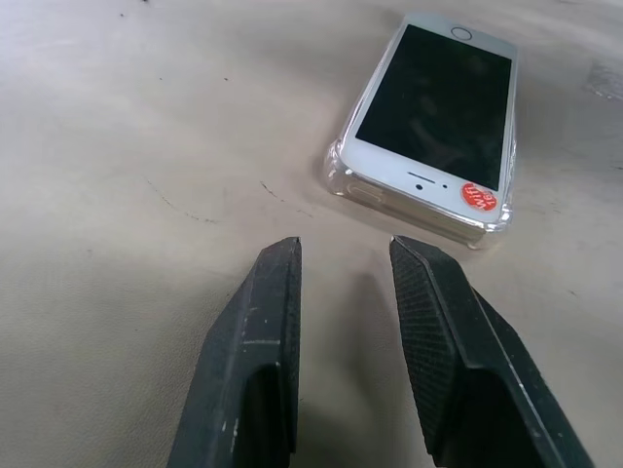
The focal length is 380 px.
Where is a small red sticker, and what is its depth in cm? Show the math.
Pixel: (475, 195)
Edges: (461, 189), (495, 207)
Apparent span = sqrt((495 - 461)^2 + (207 - 189)^2) = 38 px
Physical span ≈ 1.1 cm
Distance = focal length * physical span / apparent span = 380 * 1.1 / 38 = 11.0 cm
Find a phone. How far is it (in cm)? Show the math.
Pixel: (434, 110)
Edges: (361, 94), (515, 154)
Apparent span = sqrt((515 - 361)^2 + (154 - 94)^2) = 165 px
Physical span ≈ 5.9 cm
Distance = focal length * physical span / apparent span = 380 * 5.9 / 165 = 13.6 cm
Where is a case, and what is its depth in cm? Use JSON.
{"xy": [344, 175], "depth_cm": 11.7}
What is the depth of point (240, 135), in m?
0.132
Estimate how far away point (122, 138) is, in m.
0.123
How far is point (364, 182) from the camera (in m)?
0.116
